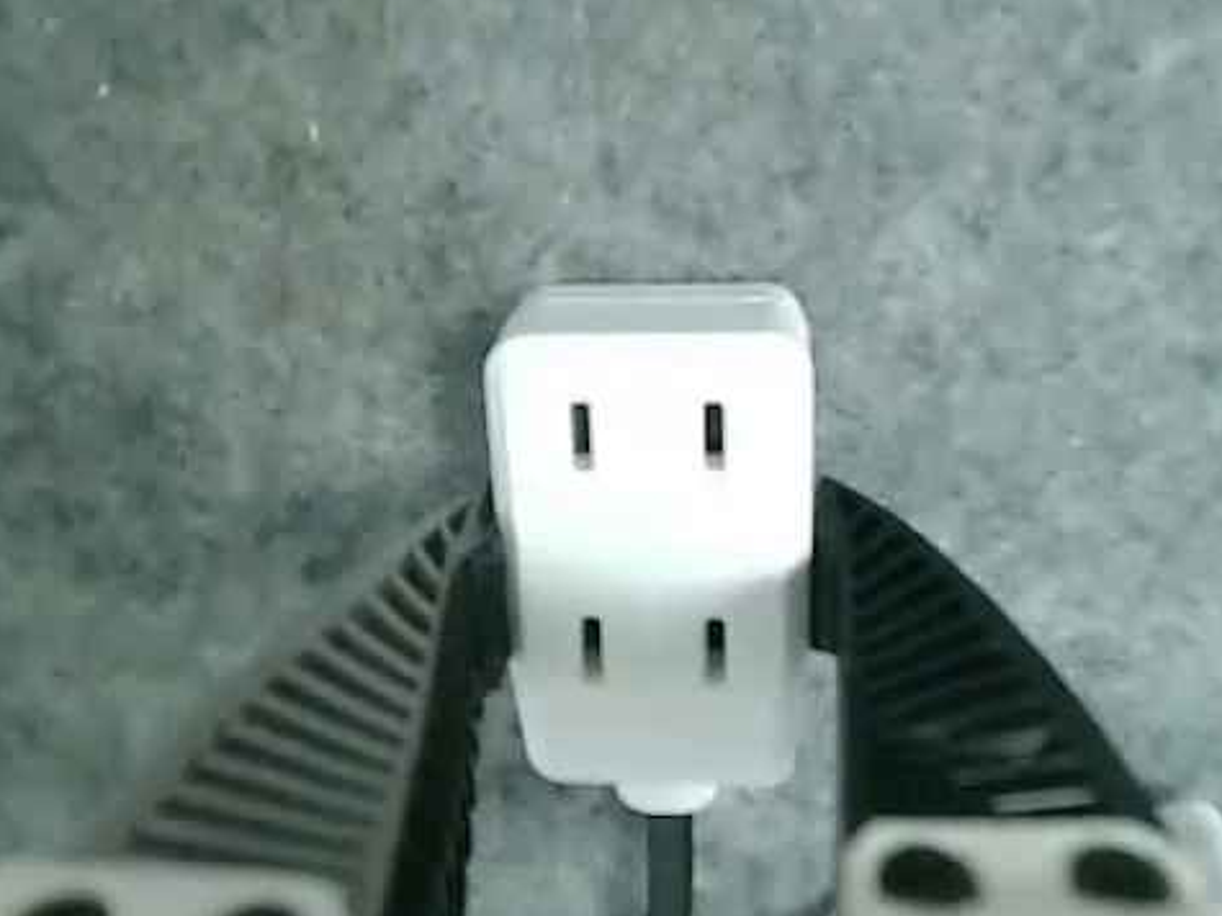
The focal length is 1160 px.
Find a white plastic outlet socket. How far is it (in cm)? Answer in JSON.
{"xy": [652, 405], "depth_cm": 10.5}
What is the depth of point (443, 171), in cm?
11.8
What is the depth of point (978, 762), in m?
0.084
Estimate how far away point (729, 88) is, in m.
0.117
